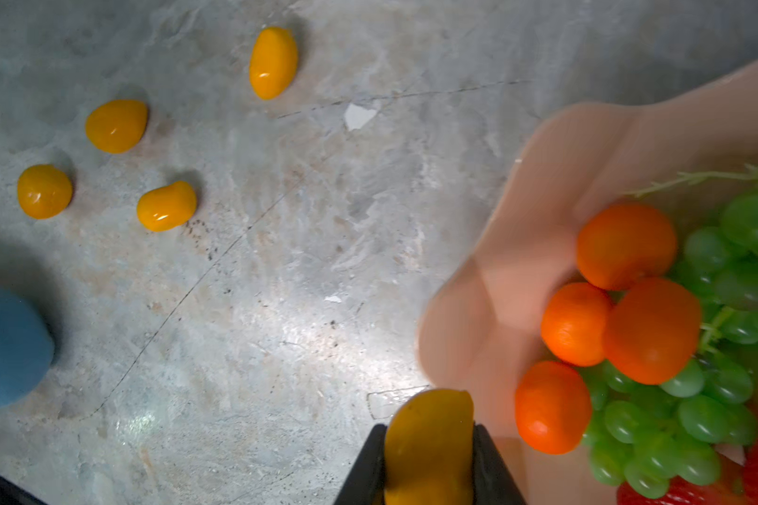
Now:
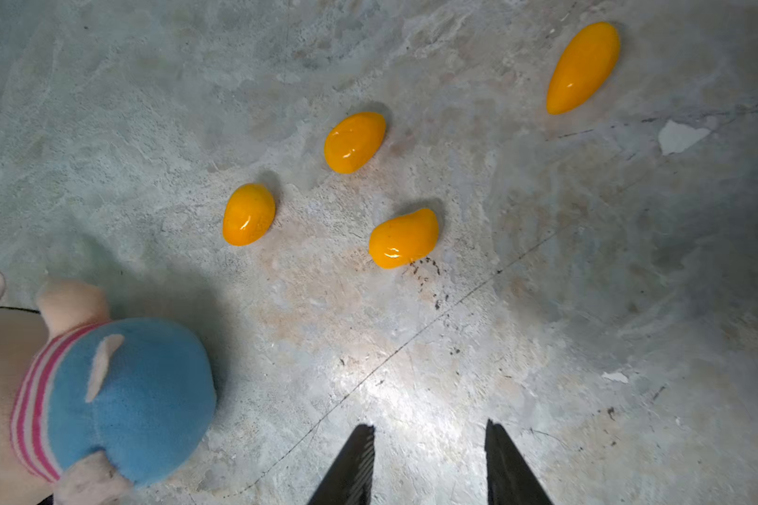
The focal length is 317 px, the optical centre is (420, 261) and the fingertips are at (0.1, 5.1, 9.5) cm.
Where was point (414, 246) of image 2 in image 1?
[174, 212]
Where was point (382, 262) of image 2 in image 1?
[151, 226]
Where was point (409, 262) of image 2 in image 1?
[182, 224]
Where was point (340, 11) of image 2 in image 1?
[95, 1]
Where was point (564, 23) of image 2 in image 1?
[271, 19]
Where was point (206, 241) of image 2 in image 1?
[21, 215]
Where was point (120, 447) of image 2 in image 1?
out of view
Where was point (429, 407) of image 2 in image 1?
[215, 334]
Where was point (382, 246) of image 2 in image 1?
[148, 213]
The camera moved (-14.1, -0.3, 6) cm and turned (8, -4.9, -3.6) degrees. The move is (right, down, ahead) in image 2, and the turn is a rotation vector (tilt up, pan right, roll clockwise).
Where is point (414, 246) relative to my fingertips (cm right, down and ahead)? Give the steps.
Same point in image 1: (174, 212)
Lens distortion: small
With the camera's turn undone = (174, 212) rotated by (-8, 4.9, 3.6) degrees = (220, 245)
Parallax in x = 220 - 414 = -194 px
Pixels from centre = 220 - 420 = -200 px
Depth = (focal length * move right - pixels from centre * move ahead) / parallax = (317 * (-14.1) - (-200) * 6) / (-194) = (-4469.7 - (-1200)) / (-194) = -3269.7 / (-194) = 16.9 cm
Right of the camera = (x - centre x) * depth / focal length = (414 - 420) * 16.9 / 317 = -0.3 cm
Down from the camera = (y - centre y) * depth / focal length = (246 - 261) * 16.9 / 317 = -0.8 cm
Offset = (right, down, depth) - fingertips = (-0.3, -0.8, 16.9) - (0.1, 5.1, 9.5) = (-0.4, -5.9, 7.4) cm
Between the fingers? no
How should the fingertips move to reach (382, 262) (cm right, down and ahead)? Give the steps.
Same point in image 1: (151, 226)
Lens distortion: small
With the camera's turn undone = (151, 226) rotated by (-8, 4.9, 3.6) degrees = (198, 256)
Parallax in x = 198 - 382 = -184 px
Pixels from centre = 198 - 420 = -222 px
Depth = (focal length * move right - pixels from centre * move ahead) / parallax = (317 * (-14.1) - (-222) * 6) / (-184) = (-4469.7 - (-1332)) / (-184) = -3137.7 / (-184) = 17.1 cm
Right of the camera = (x - centre x) * depth / focal length = (382 - 420) * 17.1 / 317 = -2.0 cm
Down from the camera = (y - centre y) * depth / focal length = (262 - 261) * 17.1 / 317 = 0.1 cm
Offset = (right, down, depth) - fingertips = (-2.0, 0.1, 17.1) - (0.1, 5.1, 9.5) = (-2.1, -5.0, 7.6) cm
Between the fingers? no
